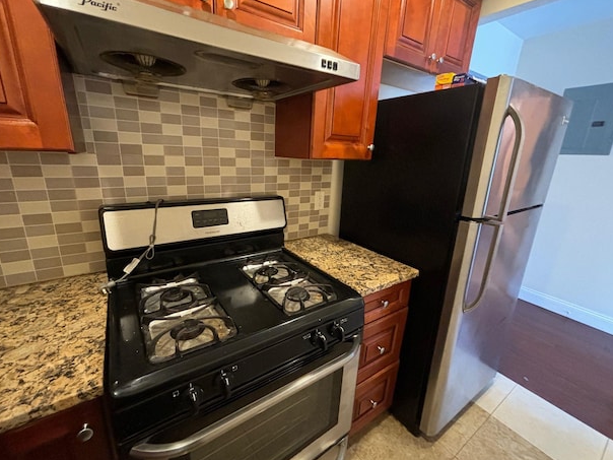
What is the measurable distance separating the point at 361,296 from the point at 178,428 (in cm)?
69

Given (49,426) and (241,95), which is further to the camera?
(241,95)

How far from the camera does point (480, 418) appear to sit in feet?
5.31

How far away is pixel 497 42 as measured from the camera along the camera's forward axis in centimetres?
242

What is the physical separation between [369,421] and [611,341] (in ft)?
7.63

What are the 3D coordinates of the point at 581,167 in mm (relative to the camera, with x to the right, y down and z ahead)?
(2358, -542, 2458)

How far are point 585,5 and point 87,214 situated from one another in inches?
130

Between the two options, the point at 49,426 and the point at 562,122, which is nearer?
the point at 49,426

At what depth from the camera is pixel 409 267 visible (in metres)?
1.34

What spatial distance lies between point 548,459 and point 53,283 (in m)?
2.33

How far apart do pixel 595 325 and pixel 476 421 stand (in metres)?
1.84

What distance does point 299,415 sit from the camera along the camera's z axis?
965mm

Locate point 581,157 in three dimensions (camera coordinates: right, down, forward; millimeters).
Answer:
(2352, -619, 2451)

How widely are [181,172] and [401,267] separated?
42.2 inches

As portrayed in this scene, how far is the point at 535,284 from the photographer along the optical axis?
2.86 m

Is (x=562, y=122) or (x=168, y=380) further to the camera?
(x=562, y=122)

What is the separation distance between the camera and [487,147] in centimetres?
104

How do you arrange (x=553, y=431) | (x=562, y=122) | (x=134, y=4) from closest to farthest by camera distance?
(x=134, y=4)
(x=562, y=122)
(x=553, y=431)

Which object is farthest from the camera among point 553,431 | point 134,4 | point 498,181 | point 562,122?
point 553,431

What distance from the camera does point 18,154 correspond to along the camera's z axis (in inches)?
34.8

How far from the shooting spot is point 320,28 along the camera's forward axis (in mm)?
1003

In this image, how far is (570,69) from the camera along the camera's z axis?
244 centimetres

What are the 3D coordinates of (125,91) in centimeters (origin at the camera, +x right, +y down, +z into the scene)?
(-65, -50, 99)
